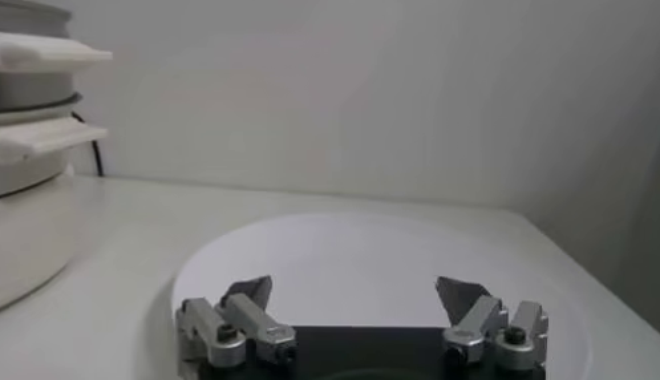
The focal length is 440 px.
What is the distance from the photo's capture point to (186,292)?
0.320 metres

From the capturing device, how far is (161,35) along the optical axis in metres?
0.600

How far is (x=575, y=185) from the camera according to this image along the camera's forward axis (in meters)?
0.648

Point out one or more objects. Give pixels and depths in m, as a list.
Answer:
- plate [371, 249]: 0.458 m

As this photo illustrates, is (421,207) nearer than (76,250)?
No

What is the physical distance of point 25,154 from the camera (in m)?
0.281

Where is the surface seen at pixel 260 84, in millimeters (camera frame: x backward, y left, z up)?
(-614, 98, 149)

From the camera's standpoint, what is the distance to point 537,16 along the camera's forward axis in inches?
22.60

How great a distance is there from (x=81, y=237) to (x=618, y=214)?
73.4cm

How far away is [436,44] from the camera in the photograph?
1.934 ft

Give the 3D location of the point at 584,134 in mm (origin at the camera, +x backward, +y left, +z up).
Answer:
(-623, -371, 80)

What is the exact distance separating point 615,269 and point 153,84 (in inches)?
30.19

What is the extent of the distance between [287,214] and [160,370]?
30.7 centimetres

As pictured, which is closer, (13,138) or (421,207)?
(13,138)

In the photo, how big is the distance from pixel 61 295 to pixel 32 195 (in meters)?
0.085

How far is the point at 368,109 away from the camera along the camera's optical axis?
24.41 inches

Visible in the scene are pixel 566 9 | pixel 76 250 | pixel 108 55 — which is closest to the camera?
pixel 108 55

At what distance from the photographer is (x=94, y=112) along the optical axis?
25.02 inches
